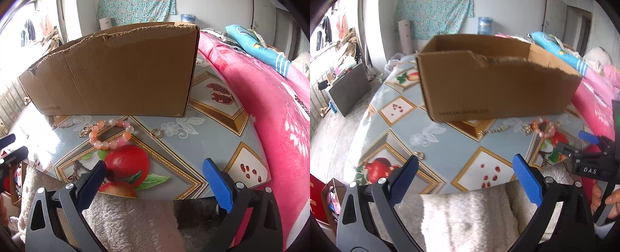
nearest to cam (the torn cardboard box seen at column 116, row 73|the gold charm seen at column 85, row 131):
The torn cardboard box.
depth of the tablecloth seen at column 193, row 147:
129 mm.
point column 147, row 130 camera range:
147 mm.
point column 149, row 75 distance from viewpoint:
112 mm.
